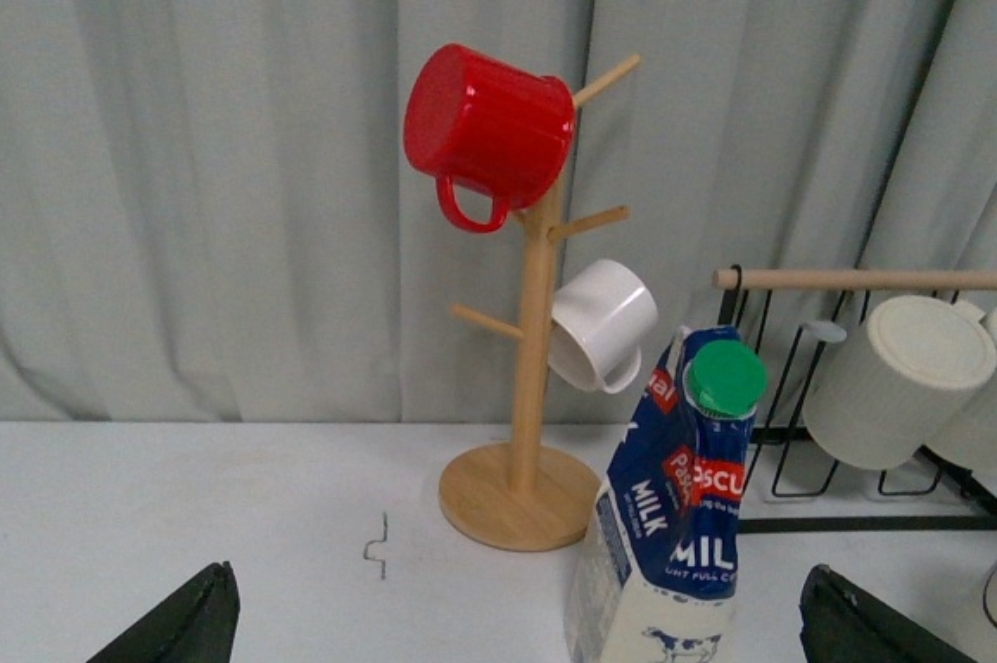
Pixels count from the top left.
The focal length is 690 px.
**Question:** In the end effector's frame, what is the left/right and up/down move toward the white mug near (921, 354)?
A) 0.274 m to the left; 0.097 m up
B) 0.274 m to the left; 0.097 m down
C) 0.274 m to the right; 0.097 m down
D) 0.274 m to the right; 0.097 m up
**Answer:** C) 0.274 m to the right; 0.097 m down

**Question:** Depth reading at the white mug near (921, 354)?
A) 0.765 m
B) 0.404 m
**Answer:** B) 0.404 m

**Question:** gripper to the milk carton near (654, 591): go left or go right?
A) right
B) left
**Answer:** A) right

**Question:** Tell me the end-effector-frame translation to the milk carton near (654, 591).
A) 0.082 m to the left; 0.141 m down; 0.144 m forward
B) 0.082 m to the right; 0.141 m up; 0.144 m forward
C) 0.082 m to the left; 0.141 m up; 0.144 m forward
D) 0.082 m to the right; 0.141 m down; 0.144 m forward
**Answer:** D) 0.082 m to the right; 0.141 m down; 0.144 m forward

